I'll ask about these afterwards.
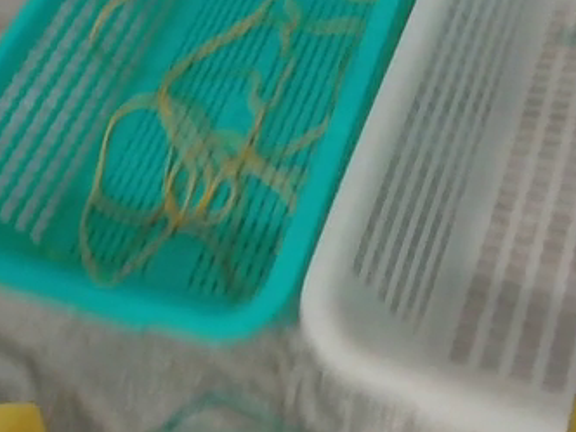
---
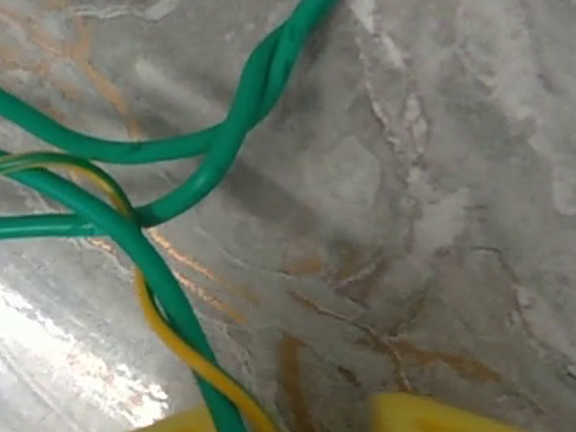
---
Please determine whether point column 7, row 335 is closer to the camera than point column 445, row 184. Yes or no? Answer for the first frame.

No.

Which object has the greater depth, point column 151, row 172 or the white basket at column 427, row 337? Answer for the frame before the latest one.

Point column 151, row 172.

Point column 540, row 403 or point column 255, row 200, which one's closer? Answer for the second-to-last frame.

Point column 540, row 403.

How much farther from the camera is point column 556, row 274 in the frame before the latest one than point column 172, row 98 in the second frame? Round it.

26 cm.

